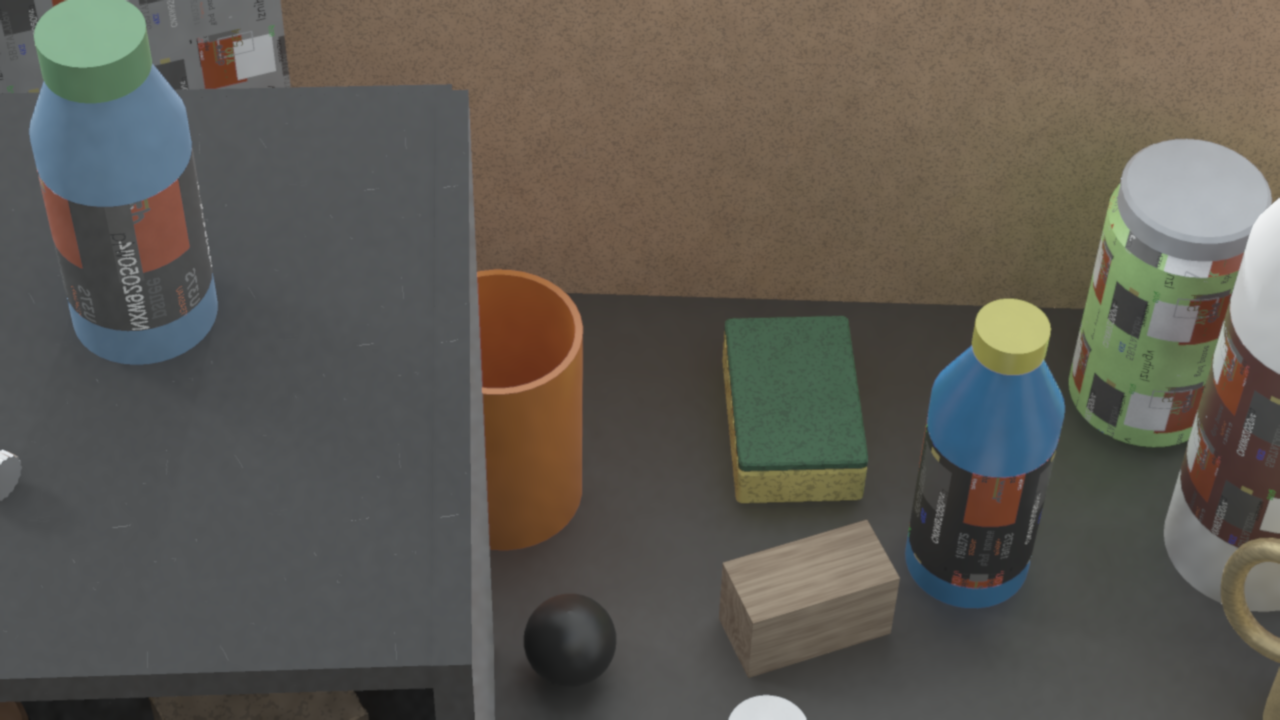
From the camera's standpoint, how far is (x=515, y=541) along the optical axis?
108.1cm

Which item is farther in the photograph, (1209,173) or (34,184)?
(1209,173)

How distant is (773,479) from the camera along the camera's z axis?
109.1 centimetres

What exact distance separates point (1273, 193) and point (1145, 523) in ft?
0.553

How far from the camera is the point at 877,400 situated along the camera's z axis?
3.768 feet

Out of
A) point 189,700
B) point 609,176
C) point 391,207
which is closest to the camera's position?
point 391,207

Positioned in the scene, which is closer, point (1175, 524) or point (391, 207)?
point (391, 207)

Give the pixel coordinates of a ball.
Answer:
(570, 640)

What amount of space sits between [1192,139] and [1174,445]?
5.68 inches

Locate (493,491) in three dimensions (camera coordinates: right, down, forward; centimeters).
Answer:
(-6.4, 5.7, 105.3)

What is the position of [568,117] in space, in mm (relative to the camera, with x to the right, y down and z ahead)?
(-33, -111, 1104)

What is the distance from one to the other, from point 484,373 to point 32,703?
0.805 feet

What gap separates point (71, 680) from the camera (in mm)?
652

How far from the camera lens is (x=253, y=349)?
2.395ft

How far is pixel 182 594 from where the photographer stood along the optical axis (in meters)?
0.669

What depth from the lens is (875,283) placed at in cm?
118.1

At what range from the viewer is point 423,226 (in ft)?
2.514

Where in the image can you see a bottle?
(986, 461)

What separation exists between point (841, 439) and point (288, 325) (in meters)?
0.411
